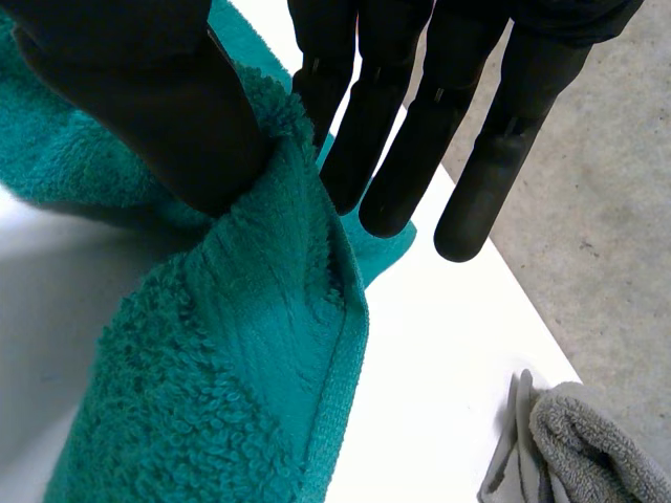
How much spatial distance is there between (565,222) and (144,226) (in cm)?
58.5

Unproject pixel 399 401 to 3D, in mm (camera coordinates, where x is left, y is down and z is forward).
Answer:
(-39, 89, 239)

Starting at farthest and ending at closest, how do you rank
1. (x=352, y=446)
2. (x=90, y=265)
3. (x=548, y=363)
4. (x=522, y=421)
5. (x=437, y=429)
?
(x=548, y=363)
(x=522, y=421)
(x=437, y=429)
(x=352, y=446)
(x=90, y=265)

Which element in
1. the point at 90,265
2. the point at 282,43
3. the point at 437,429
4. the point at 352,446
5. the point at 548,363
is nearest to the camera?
the point at 90,265

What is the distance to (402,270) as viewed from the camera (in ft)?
1.081

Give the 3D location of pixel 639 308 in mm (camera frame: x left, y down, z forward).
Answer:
(-421, 83, 561)

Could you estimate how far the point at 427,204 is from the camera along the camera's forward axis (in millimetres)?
474

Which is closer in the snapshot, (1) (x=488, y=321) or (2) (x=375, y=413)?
(2) (x=375, y=413)

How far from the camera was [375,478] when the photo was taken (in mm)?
195

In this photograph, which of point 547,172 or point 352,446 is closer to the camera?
point 352,446

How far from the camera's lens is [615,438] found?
251 millimetres

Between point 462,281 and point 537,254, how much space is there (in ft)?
0.827

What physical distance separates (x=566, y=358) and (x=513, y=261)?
0.164 metres

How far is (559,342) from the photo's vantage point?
2.027 ft

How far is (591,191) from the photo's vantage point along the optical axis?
0.563 meters

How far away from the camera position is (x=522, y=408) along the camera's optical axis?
1.087 ft

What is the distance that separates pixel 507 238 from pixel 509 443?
38.8 cm

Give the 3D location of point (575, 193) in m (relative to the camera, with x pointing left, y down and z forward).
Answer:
(-0.340, -0.077, 0.573)

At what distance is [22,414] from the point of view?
114 mm

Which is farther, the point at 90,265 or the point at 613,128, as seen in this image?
the point at 613,128

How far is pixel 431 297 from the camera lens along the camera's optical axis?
346 mm

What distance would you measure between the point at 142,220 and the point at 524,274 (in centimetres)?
58.9

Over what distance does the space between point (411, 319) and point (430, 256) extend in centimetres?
10.9
